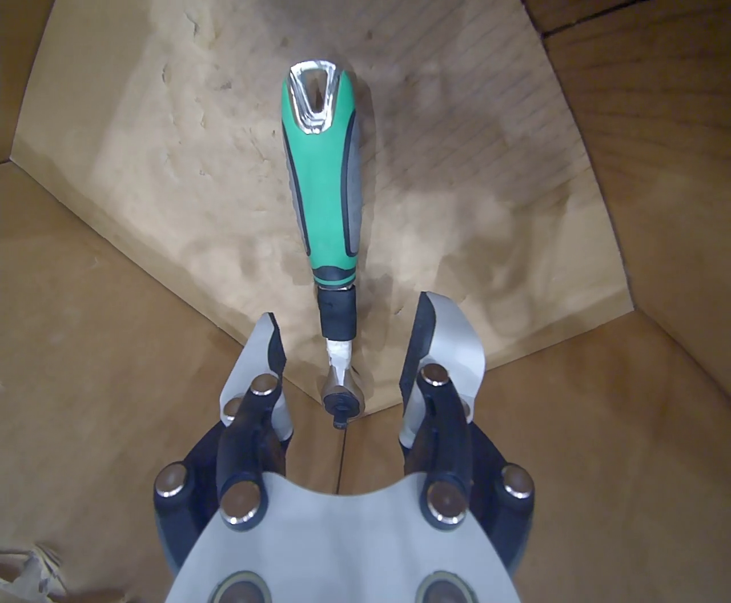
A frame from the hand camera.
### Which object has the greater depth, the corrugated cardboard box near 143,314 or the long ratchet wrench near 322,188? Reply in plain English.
The farther one is the corrugated cardboard box.

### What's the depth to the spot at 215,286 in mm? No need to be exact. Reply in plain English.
I'd say 172 millimetres.

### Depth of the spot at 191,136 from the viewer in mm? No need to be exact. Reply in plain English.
Close to 122 millimetres.

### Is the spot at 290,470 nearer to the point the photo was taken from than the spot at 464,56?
no

